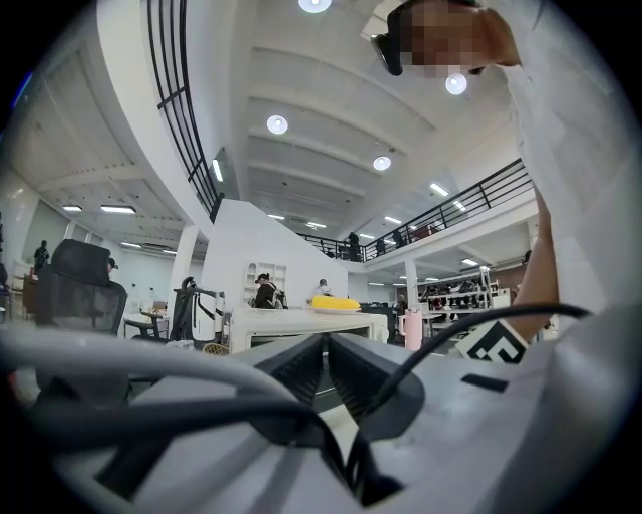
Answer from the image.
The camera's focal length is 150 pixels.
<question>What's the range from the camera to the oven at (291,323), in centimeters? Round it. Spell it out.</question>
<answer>twenty-seven centimetres</answer>
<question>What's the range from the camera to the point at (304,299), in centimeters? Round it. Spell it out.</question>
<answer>three hundred eighty-five centimetres</answer>
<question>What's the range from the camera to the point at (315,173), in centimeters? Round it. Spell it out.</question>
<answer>five hundred sixty-nine centimetres</answer>
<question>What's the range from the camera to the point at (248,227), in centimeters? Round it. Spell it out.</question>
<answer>three hundred seventy-eight centimetres</answer>
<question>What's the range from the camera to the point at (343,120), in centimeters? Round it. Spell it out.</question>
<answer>three hundred fifty-seven centimetres</answer>
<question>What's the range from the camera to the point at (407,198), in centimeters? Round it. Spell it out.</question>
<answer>five hundred seventy-nine centimetres</answer>
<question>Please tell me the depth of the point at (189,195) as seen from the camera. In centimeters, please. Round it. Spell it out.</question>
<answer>two hundred eight centimetres</answer>
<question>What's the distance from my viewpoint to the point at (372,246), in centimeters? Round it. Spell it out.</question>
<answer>seven hundred fourteen centimetres</answer>
